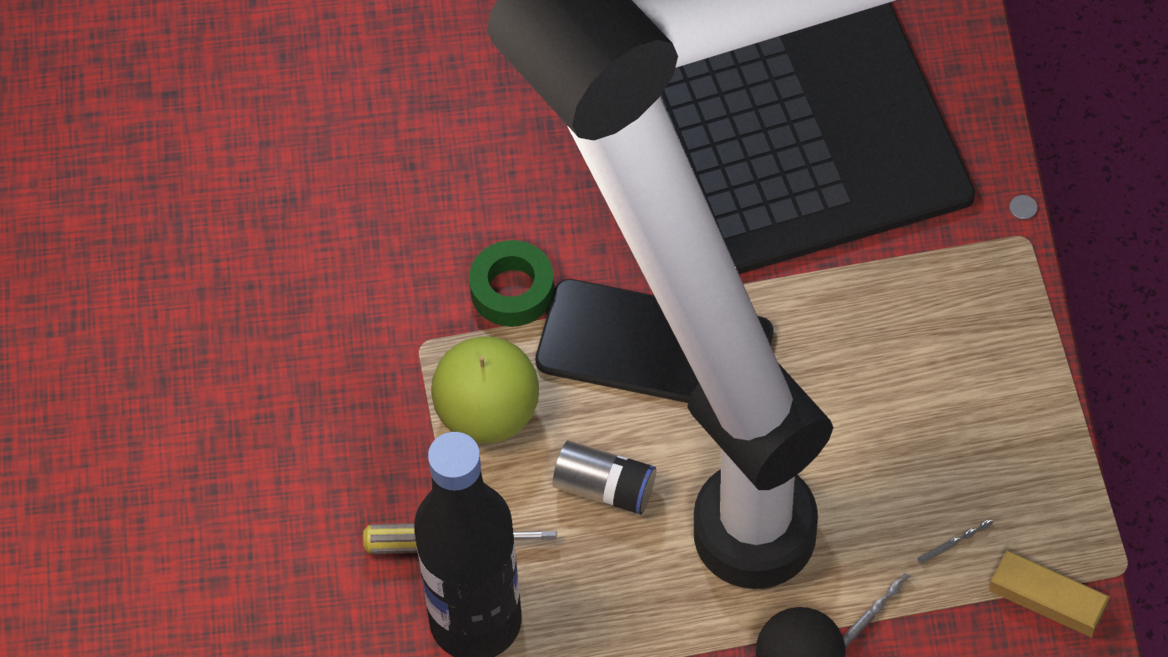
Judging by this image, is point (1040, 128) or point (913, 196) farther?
point (1040, 128)

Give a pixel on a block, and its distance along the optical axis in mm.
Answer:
[1049,594], 2072 mm

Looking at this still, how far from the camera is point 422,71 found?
2306 mm

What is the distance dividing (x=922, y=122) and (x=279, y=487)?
517 mm

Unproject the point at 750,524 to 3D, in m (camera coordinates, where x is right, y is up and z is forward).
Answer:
(0.105, -0.124, 2.051)

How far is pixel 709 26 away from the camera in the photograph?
59.76 inches

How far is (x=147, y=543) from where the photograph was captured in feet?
6.977

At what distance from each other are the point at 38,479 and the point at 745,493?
0.483 meters

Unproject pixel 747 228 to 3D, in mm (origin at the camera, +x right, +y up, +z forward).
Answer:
(112, 69, 2220)

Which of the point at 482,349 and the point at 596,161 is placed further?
the point at 482,349

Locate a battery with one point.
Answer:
[604, 477]

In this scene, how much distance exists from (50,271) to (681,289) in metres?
0.662

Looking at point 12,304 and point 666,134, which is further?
point 12,304

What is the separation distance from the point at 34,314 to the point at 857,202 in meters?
0.569

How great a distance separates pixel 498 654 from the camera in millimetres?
2079

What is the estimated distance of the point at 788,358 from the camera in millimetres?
2181

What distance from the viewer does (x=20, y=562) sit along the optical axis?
212.2 cm

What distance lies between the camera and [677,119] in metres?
2.264

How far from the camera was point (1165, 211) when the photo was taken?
3.222m
